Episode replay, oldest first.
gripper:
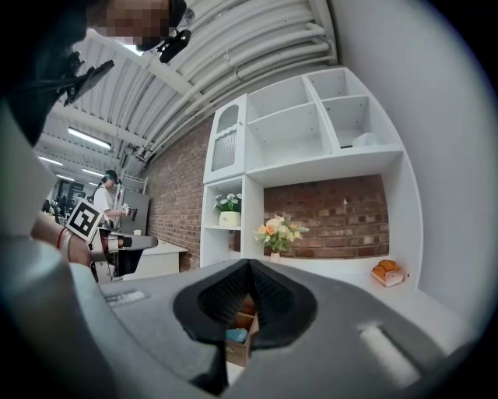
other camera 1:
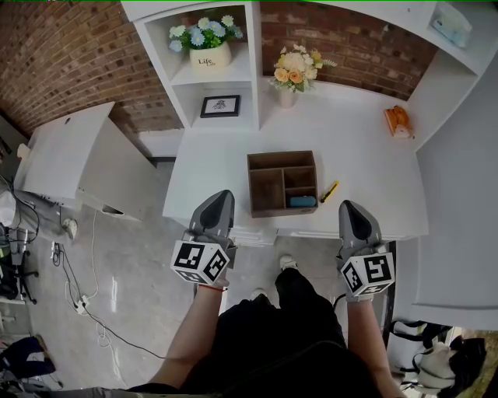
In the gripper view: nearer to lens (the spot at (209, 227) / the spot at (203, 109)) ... The spot at (209, 227)
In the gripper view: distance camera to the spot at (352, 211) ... 0.54 m
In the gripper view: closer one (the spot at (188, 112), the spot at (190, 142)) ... The spot at (188, 112)
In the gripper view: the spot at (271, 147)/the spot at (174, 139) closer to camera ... The spot at (271, 147)
